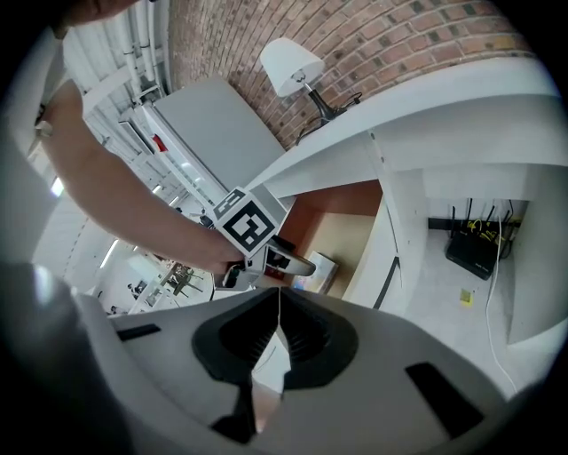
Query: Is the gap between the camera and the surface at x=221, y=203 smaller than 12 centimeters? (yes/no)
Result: no
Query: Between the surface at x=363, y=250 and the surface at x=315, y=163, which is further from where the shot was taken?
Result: the surface at x=363, y=250
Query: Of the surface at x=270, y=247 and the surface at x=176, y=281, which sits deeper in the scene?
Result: the surface at x=176, y=281
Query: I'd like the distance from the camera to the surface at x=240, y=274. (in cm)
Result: 20.4 centimeters
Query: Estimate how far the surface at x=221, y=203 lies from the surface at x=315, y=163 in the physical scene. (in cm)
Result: 16.7 centimeters
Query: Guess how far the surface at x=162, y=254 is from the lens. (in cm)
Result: 15.5 centimeters
